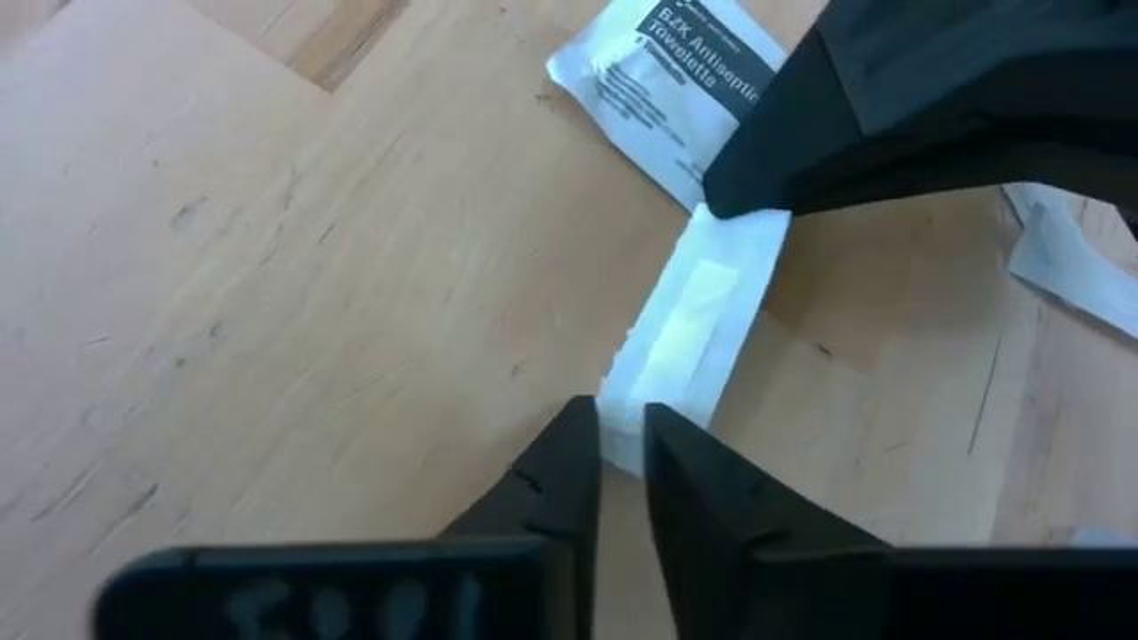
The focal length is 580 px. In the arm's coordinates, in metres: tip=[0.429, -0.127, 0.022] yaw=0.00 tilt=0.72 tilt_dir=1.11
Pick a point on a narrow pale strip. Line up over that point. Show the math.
Narrow pale strip: at (692, 338)
Where the gripper would land: (616, 427)
Gap right in the picture ≈ 0.015 m
Gap up in the picture ≈ 0.018 m
Picture right, in the arm's axes = (cos(yaw), sin(yaw)) = (cos(0.00), sin(0.00)) = (1.000, 0.000)
Picture up, in the arm's axes = (-sin(yaw), cos(yaw)) = (0.000, 1.000)
Move = gap right × picture right + gap up × picture up = 0.015 × (1.000, 0.000) + 0.018 × (0.000, 1.000) = (0.015, 0.018) m
Goal = tip + move = (0.429, -0.127) + (0.015, 0.018) = (0.444, -0.109) m
Length of the move = √(0.015² + 0.018²) = 0.023 m
Lined up before the move (within 0.02 m)? 0.023 ≥ 0.02, so no
